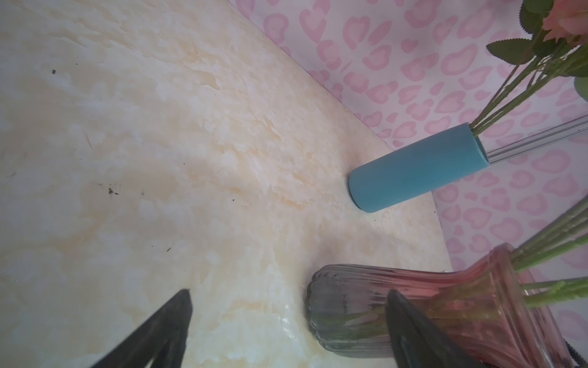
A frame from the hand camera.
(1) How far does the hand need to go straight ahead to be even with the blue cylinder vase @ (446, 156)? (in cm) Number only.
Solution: 24.0
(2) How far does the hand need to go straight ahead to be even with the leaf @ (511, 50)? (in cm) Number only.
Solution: 27.9
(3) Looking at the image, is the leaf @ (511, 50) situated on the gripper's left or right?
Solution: right
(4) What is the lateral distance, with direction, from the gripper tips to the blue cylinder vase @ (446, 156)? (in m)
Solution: right 0.253
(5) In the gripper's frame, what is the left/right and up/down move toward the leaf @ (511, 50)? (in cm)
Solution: right 32.9, then up 11.5
